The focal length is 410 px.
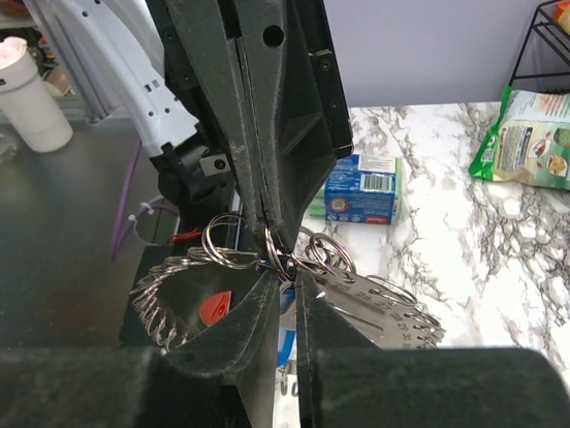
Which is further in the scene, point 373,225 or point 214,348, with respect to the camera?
point 373,225

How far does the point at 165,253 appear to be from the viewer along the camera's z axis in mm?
558

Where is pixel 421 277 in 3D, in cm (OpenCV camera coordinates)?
(17.1, 7.9, 49.7)

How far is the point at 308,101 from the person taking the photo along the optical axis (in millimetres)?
182

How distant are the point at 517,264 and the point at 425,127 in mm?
286

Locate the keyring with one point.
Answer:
[384, 312]

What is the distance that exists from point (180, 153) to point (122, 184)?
236mm

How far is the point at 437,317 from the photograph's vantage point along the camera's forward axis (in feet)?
1.515

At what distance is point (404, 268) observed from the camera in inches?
20.03

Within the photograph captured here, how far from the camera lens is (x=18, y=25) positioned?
2.034 m

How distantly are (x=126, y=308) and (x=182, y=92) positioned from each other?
0.391 meters

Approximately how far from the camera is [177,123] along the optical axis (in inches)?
18.32

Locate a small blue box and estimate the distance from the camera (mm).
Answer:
(363,188), 517 mm

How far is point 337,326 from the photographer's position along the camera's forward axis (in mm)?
91

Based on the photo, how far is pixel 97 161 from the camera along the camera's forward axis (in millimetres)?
702

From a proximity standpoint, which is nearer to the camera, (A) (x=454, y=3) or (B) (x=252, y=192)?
(B) (x=252, y=192)

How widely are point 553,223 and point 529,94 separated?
197 millimetres

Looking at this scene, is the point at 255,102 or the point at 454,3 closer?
the point at 255,102

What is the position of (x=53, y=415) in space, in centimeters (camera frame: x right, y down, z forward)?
(-1.8, 1.6, 3.1)
